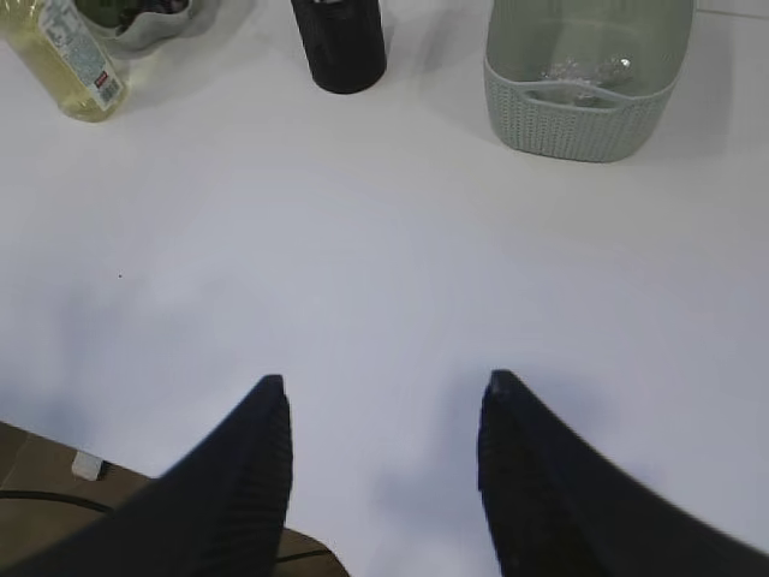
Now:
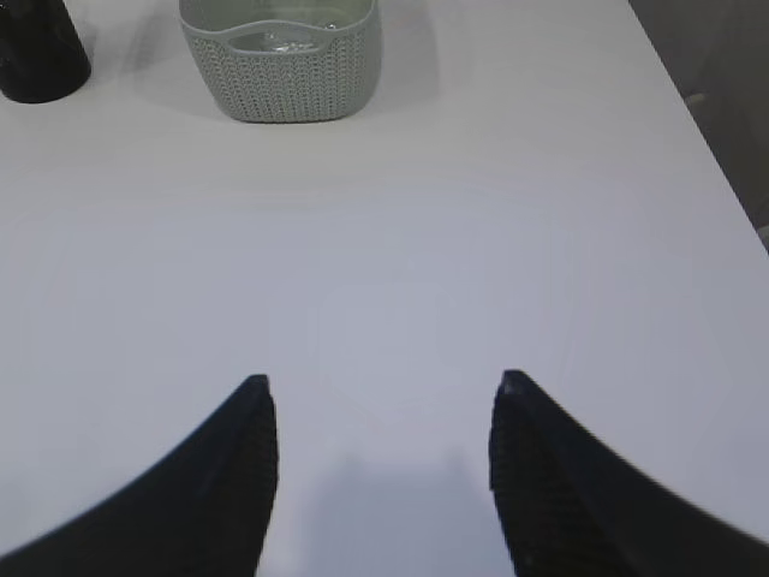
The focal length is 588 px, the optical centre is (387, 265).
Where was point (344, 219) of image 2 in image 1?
[589, 277]
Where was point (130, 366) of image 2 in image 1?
[385, 369]
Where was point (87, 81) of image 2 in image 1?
[381, 77]
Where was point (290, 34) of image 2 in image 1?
[586, 93]
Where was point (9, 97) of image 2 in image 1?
[315, 82]
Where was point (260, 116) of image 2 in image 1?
[530, 147]
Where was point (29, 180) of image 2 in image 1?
[326, 172]
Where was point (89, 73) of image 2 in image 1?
[384, 70]
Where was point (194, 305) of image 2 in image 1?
[441, 328]
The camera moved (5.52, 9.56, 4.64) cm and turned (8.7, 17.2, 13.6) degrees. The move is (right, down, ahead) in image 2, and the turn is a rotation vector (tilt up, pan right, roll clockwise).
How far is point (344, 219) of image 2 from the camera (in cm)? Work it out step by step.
Match in image 1: (589, 277)
Lens distortion: small
Without the rotation = (589, 277) rotated by (-8.7, -17.2, -13.6) degrees = (415, 338)
Parallax in y = 338 - 219 = 119 px
Pixels from centre = 338 - 265 = 73 px
Depth = (focal length * move down - pixels from centre * move ahead) / parallax = (588 * 9.56 - 73 * 4.64) / 119 = (5621.28 - 338.72) / 119 = 5282.56 / 119 = 44.4 cm
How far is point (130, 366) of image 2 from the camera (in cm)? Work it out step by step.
Match in image 1: (385, 369)
Lens distortion: small
Without the rotation = (385, 369) rotated by (-8.7, -17.2, -13.6) degrees = (239, 490)
Parallax in y = 490 - 366 = 124 px
Pixels from centre = 490 - 265 = 225 px
Depth = (focal length * move down - pixels from centre * move ahead) / parallax = (588 * 9.56 - 225 * 4.64) / 124 = (5621.28 - 1044) / 124 = 4577.28 / 124 = 36.9 cm
